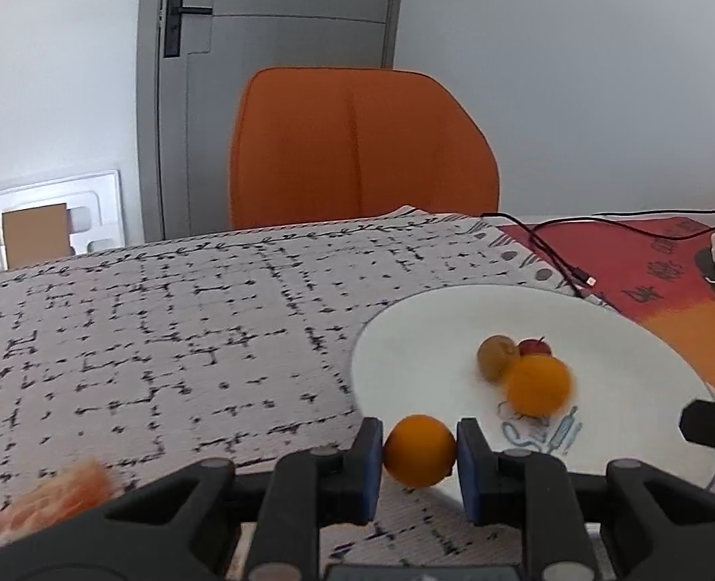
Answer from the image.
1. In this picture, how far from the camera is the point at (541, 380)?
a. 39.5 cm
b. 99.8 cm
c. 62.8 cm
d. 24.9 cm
d. 24.9 cm
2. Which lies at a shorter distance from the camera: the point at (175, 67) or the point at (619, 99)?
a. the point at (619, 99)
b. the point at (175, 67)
a. the point at (619, 99)
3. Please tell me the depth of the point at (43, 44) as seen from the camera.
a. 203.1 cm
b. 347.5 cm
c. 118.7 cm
c. 118.7 cm
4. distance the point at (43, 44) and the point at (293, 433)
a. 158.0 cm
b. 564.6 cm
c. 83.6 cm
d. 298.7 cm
a. 158.0 cm
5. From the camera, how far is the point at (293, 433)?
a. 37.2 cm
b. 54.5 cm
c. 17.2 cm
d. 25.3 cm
d. 25.3 cm
